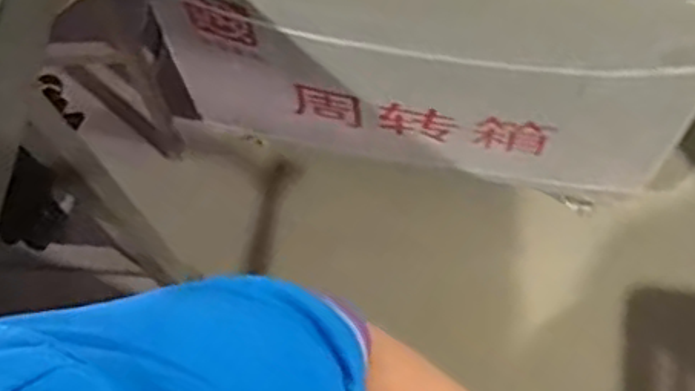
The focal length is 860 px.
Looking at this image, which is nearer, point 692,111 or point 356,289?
point 692,111

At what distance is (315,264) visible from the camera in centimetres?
171.3

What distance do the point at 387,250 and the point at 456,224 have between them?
148mm

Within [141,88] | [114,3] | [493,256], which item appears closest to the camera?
[114,3]

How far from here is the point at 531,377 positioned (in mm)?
1542

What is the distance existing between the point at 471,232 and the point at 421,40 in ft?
1.983

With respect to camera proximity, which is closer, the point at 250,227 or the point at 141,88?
the point at 141,88

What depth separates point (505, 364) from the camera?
1568 mm

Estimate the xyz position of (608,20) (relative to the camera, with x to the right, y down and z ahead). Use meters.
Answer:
(0.313, -0.210, 1.005)

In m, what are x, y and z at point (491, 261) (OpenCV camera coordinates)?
(0.269, 0.120, 1.598)

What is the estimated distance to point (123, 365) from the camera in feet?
0.856

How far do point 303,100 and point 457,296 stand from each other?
21.87 inches

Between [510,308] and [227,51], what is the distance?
2.356 ft

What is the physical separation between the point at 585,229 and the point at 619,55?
560 millimetres

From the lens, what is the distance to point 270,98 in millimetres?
1342

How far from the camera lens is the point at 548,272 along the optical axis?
1.553 m

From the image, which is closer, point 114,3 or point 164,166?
point 114,3

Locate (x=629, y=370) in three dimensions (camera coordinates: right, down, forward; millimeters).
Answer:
(485, 297, 1480)

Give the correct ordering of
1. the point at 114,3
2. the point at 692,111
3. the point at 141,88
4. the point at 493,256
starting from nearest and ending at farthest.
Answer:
the point at 692,111 < the point at 114,3 < the point at 141,88 < the point at 493,256

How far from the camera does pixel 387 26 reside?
1.074 meters

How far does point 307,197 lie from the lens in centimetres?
168.9

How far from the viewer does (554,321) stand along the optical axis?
1.540m

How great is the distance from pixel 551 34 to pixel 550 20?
0.021 m
